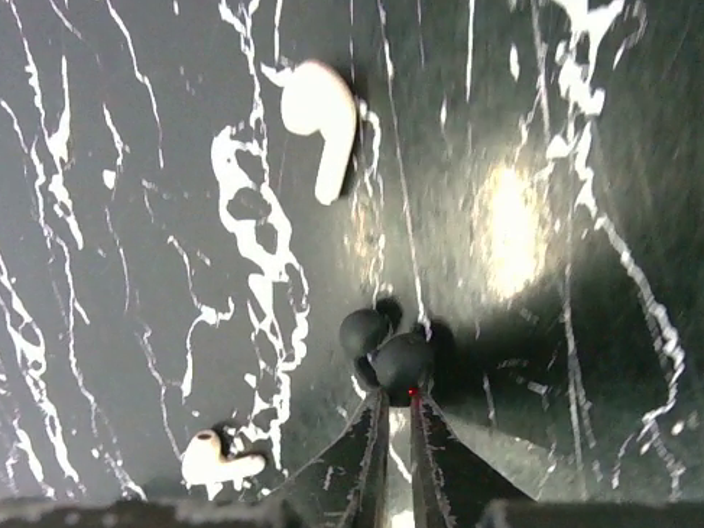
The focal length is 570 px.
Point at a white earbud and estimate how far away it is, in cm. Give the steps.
Location: (318, 103)
Edges: (299, 66), (345, 171)
Size in the image = √((345 - 299)² + (171 - 66)²) = 115 px
Actual size ≈ 2.5 cm
Depth = focal length · actual size / size in the image = 570 · 2.5 / 115 = 12.4 cm
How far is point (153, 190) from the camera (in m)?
0.181
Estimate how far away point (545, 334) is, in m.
0.132
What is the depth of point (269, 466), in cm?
19.8
